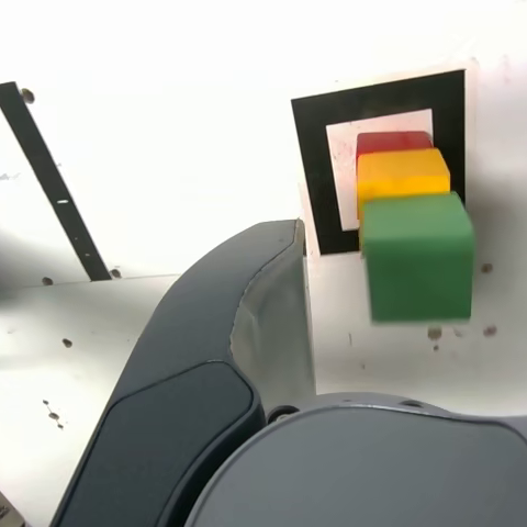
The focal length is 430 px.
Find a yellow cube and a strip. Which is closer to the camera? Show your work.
Yellow cube: at (406, 172), depth ≈ 19.2 cm
Strip: at (7, 92), depth ≈ 27.2 cm
Depths: 19.2 < 27.2
Closer: yellow cube
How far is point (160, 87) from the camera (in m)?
0.257
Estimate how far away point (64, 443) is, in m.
0.471
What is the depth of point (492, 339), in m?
0.318
